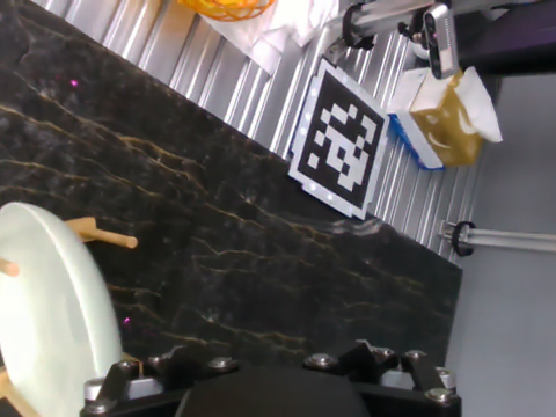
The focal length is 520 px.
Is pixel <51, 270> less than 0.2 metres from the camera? nope
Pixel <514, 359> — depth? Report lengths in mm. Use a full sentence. Along the camera's viewing axis, pixel <514, 359> is 1021 millimetres out.
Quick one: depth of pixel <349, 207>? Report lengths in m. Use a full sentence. Pixel <349, 207> sits 0.754 metres from the camera.
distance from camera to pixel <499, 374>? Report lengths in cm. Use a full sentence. The depth of pixel <499, 374> is 103.0 centimetres.
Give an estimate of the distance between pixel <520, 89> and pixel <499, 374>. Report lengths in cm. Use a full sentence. As the crow flies, pixel <520, 89> to pixel <499, 374> is 67.1 centimetres.
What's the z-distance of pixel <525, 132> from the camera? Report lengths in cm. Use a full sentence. From the lens, pixel <525, 132> is about 120.6 centimetres away.
